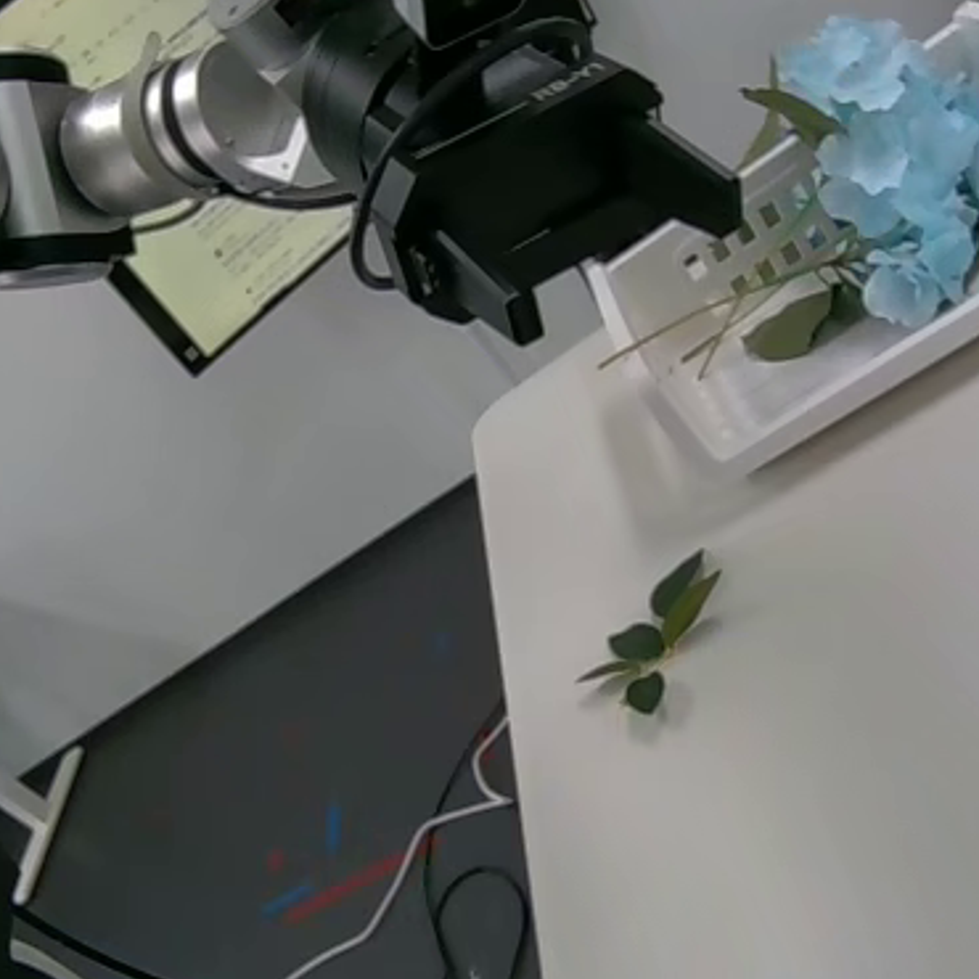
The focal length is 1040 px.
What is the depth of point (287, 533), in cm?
297.3
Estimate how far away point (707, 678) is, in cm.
66.8
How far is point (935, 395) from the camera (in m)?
0.717
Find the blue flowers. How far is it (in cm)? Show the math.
Position in the image: (914, 154)
Edge pixels: (839, 19), (975, 270)
Apparent size = sqrt((975 - 839)**2 + (270 - 19)**2) = 285 px
Real size ~ 20.5 cm
Distance = focal length * real size / apparent size = 1040 * 20.5 / 285 = 74.8 cm
